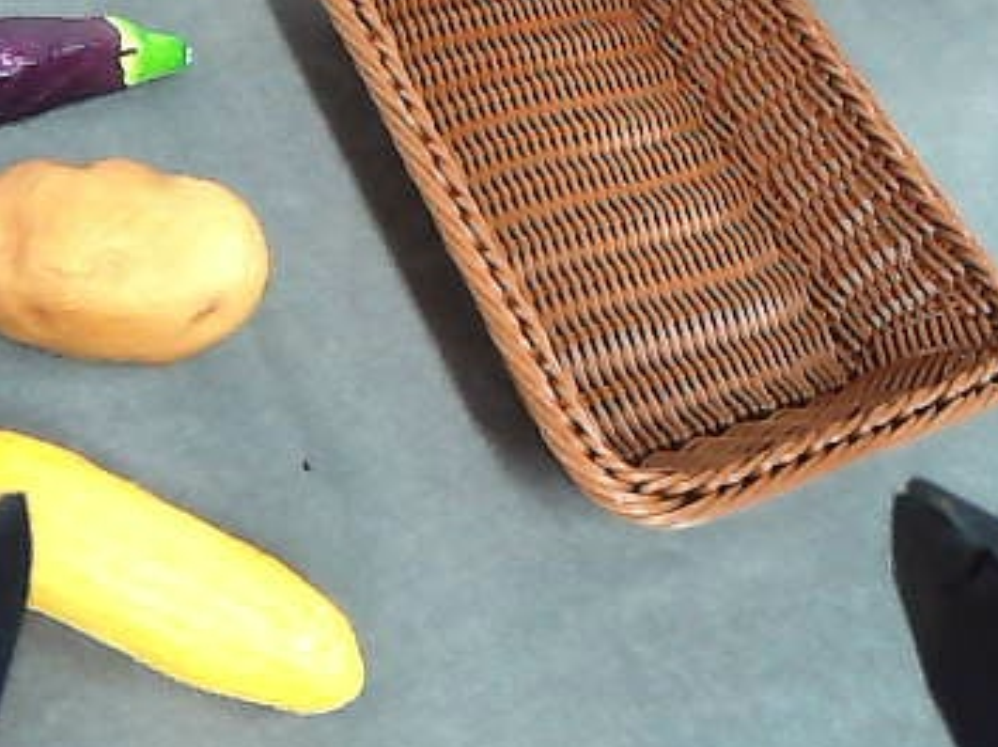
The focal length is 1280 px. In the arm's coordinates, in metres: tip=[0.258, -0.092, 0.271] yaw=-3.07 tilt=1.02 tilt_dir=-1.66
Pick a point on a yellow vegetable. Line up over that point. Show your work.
Yellow vegetable: at (128, 565)
Spot straight below the gripper: below the image
Error right in the image ≈ -0.035 m
Error up in the image ≈ 0.083 m
Image right, in the arm's axes = (cos(yaw), sin(yaw)) = (cos(-3.07), sin(-3.07)) = (-0.997, -0.072)
Image up, in the arm's axes = (-sin(yaw), cos(yaw)) = (0.072, -0.997)
Move = error right × image right + error up × image up = -0.035 × (-0.997, -0.072) + 0.083 × (0.072, -0.997) = (0.041, -0.080) m
New position = tip + move = (0.258, -0.092) + (0.041, -0.080) = (0.299, -0.172) m
Distance to move = √(0.041² + (-0.080)²) = 0.090 m
Lined up before moving (within 0.02 m)? 0.090 ≥ 0.02, so no
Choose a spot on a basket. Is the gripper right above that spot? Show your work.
Basket: at (731, 288)
Spot straight below the gripper: below the image
Error right in the image ≈ 0.172 m
Error up in the image ≈ 0.234 m
Image right, in the arm's axes = (cos(yaw), sin(yaw)) = (cos(-3.07), sin(-3.07)) = (-0.997, -0.072)
Image up, in the arm's axes = (-sin(yaw), cos(yaw)) = (0.072, -0.997)
Move = error right × image right + error up × image up = 0.172 × (-0.997, -0.072) + 0.234 × (0.072, -0.997) = (-0.155, -0.246) m
New position = tip + move = (0.258, -0.092) + (-0.155, -0.246) = (0.103, -0.338) m
Distance to move = √((-0.155)² + (-0.246)²) = 0.291 m
Lined up (within 0.02 m)? 0.291 ≥ 0.02, so no
